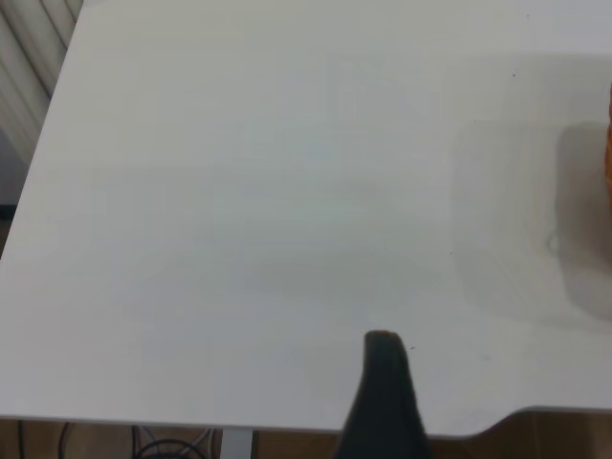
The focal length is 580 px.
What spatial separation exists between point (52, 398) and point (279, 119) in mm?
322

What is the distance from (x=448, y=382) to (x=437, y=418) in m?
0.029

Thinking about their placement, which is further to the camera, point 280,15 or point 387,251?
point 280,15

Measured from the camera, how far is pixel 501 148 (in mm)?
566

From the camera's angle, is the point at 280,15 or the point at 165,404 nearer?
the point at 165,404

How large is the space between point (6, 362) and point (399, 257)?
1.093ft

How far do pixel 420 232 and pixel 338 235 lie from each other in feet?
0.239

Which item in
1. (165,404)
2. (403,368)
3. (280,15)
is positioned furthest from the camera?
(280,15)

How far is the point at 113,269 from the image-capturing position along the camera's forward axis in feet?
1.669

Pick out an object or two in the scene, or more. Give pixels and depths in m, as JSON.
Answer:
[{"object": "white upright leg", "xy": [234, 445], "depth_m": 1.042}]

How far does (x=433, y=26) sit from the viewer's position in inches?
25.31

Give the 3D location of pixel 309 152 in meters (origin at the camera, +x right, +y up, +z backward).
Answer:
(-0.003, 0.081, -0.565)

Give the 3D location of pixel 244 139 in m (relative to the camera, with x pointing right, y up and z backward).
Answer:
(-0.067, 0.096, -0.573)

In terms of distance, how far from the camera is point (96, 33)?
0.638m

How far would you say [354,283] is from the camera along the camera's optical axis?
1.647ft

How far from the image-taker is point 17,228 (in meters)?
0.527

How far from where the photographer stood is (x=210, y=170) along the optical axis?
0.556 meters

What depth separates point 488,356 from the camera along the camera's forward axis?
18.60 inches
